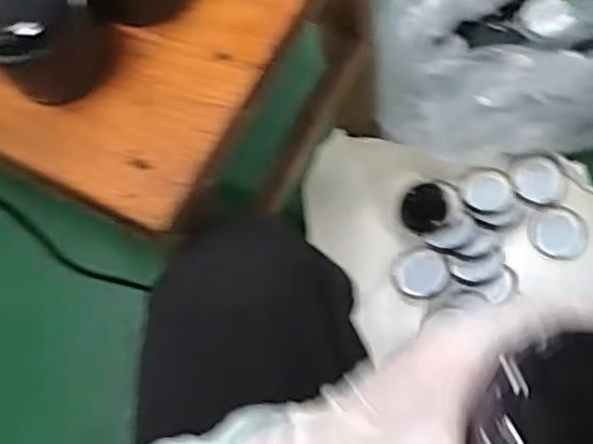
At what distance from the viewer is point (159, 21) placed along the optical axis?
0.41 metres

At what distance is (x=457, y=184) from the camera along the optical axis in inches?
32.12

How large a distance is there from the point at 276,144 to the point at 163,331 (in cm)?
21.0

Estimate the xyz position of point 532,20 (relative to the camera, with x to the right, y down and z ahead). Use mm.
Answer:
(315, -270, 864)

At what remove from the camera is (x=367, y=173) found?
812mm

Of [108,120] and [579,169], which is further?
[579,169]

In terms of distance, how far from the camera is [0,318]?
896 millimetres

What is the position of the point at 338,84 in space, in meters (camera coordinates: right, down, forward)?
(0.039, -0.125, 0.606)

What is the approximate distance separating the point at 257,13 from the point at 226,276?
0.18 m

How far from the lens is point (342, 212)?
2.617 ft

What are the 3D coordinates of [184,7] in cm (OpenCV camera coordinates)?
(-6.7, -13.1, 41.2)

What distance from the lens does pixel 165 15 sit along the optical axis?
0.41 m

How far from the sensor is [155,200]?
0.38 metres

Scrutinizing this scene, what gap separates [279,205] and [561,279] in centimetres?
40.7

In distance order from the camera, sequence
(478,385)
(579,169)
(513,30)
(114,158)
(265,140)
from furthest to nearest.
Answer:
(513,30), (579,169), (265,140), (114,158), (478,385)

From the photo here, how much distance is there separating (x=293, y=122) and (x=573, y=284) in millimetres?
429

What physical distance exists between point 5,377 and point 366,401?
78.7cm

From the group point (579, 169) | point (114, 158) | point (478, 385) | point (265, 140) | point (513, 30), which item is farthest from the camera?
point (513, 30)

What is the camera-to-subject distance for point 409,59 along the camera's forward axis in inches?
28.49

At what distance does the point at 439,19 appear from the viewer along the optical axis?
0.77 meters

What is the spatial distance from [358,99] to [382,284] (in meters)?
0.23

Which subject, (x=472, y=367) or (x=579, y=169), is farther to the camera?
(x=579, y=169)

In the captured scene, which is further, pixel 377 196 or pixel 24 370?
pixel 24 370
